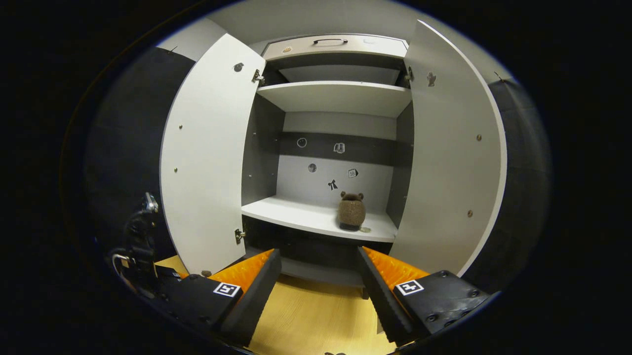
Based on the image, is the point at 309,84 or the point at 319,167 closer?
the point at 309,84

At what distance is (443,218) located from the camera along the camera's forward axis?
6.87 inches

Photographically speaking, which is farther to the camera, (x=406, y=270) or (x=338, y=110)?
(x=338, y=110)

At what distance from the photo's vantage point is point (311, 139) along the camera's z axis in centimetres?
67.4

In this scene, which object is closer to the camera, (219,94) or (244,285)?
(244,285)

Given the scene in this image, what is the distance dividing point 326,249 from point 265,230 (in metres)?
0.278

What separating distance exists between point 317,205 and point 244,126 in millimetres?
432

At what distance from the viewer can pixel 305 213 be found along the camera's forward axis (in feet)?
1.689

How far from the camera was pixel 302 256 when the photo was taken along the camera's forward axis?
53.1cm

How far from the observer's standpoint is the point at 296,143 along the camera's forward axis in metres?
0.690

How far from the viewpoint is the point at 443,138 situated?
190 mm

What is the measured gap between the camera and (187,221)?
257 millimetres

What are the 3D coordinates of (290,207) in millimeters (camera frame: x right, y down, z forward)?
(-96, 109, 561)

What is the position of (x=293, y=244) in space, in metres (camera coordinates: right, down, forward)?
(-0.100, 0.303, 0.607)

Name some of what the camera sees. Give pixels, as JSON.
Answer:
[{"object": "yellow floor", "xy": [311, 315]}]

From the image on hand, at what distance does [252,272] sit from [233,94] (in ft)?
1.492

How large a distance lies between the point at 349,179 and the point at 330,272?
425 mm

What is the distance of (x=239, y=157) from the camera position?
41.9 cm
